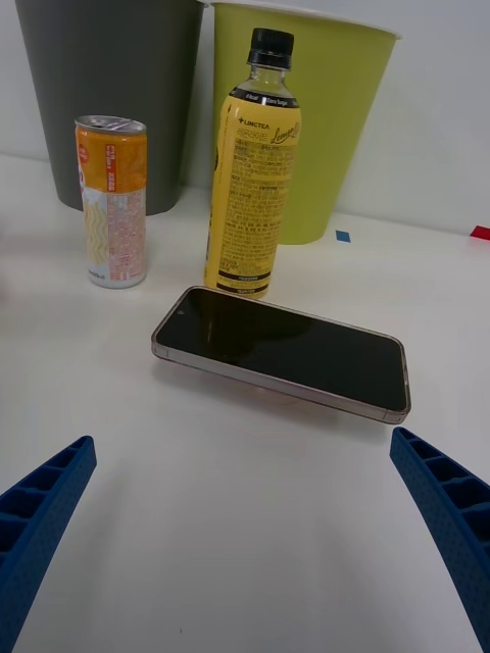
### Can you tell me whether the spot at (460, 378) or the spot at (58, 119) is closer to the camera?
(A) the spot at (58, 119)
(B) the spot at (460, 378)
(B)

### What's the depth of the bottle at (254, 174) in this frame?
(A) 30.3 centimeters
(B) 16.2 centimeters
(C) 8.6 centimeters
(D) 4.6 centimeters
(A)

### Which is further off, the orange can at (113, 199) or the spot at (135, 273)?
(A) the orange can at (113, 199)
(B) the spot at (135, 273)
(B)

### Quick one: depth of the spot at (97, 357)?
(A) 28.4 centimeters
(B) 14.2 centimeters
(A)

